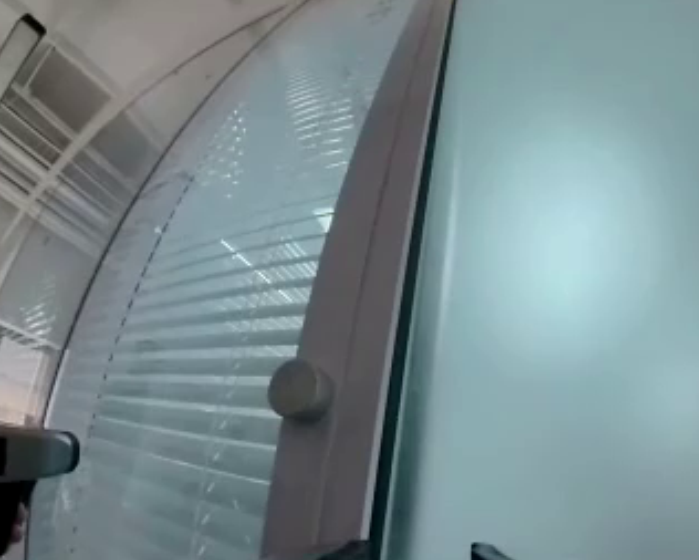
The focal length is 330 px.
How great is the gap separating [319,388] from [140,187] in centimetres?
51.2

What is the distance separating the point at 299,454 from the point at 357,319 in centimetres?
7.5

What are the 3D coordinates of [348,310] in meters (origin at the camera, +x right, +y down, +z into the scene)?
(-0.001, 0.016, 0.184)

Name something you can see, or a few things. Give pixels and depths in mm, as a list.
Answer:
- knob [299, 388]: 165 mm

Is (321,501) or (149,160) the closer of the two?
(321,501)

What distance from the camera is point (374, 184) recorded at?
23.3 centimetres

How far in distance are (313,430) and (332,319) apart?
0.198ft

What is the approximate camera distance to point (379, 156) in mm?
250

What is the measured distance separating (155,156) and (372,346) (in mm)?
574

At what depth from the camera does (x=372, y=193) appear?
22.8 cm

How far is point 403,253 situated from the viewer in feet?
0.642

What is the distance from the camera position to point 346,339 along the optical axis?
0.573ft

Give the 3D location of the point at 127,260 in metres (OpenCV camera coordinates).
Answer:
(-0.281, -0.037, 0.414)

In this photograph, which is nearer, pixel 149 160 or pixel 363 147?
pixel 363 147

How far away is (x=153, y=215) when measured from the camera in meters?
0.442

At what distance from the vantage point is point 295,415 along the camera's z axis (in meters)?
0.159

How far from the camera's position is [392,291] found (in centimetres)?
18.3

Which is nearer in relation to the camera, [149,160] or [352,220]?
[352,220]
